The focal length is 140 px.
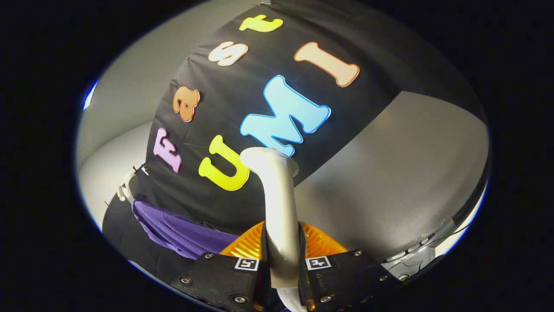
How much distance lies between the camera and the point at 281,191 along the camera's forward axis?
12.8 centimetres

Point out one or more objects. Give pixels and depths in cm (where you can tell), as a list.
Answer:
- white hanger [123, 188]
- garment steamer [279, 203]: 12.1 cm
- purple garment [181, 232]

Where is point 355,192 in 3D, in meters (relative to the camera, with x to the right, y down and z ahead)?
(0.153, 0.074, 0.261)

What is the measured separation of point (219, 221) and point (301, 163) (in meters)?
0.833

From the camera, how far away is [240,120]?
60.2cm

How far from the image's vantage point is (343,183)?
0.307 meters

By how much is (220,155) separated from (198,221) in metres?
0.701

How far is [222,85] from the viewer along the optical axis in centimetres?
54.1

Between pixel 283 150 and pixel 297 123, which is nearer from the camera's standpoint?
pixel 297 123

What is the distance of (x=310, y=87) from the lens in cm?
48.9

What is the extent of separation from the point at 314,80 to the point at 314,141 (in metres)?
0.299

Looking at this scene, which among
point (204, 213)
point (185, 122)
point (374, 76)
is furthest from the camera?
point (204, 213)

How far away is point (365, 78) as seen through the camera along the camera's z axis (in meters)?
0.423

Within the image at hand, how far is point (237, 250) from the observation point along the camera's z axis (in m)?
0.080

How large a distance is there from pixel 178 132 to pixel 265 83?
2.017 ft

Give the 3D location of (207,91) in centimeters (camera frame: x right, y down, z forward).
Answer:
(-37.6, -40.8, 56.2)

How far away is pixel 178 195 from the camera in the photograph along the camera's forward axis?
0.905 metres
